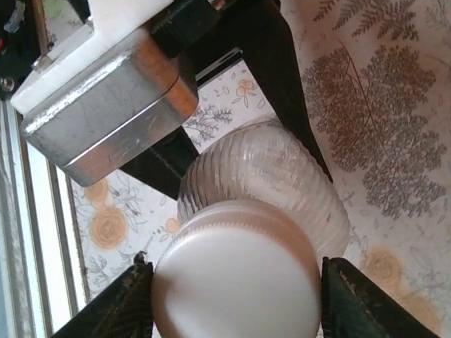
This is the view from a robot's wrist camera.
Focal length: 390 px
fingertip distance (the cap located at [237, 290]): 1.2 centimeters
